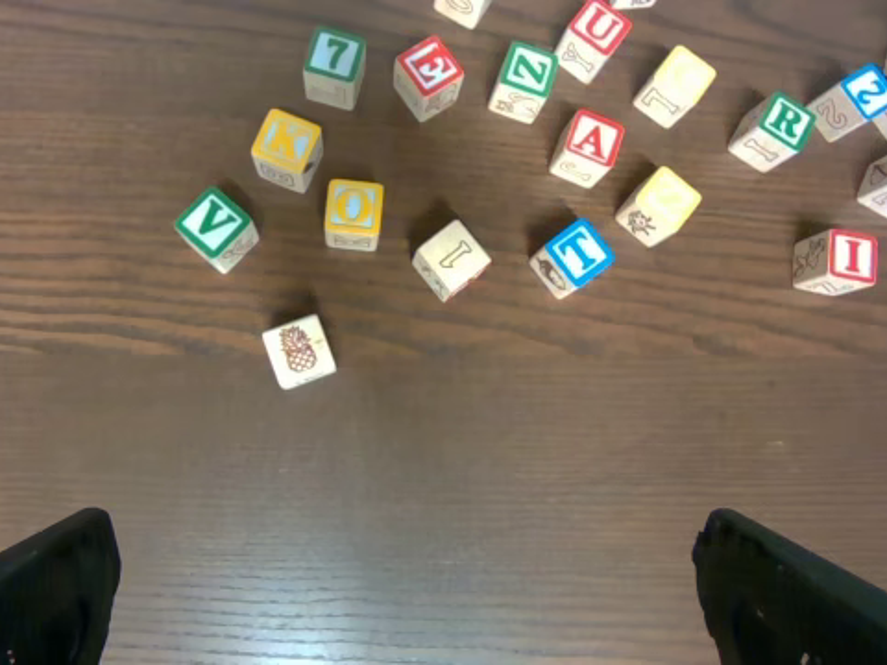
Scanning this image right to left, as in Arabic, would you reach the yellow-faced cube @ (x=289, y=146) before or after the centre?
After.

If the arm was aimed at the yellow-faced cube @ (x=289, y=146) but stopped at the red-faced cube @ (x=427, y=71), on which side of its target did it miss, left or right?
Right.

